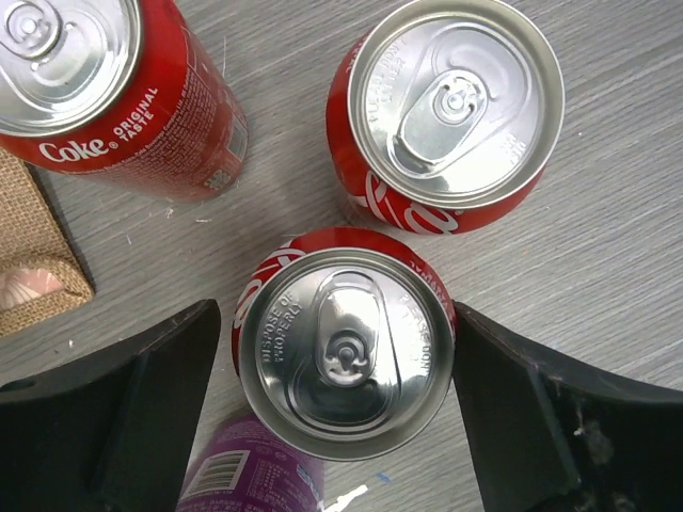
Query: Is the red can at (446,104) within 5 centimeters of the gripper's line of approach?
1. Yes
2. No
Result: 2
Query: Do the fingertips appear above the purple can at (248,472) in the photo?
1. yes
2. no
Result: 1
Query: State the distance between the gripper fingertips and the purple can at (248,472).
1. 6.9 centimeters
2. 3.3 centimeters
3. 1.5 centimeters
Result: 1
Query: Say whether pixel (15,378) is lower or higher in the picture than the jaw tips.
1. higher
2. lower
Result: 2
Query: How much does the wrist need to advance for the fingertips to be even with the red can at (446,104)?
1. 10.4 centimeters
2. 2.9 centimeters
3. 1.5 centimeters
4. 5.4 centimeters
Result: 3
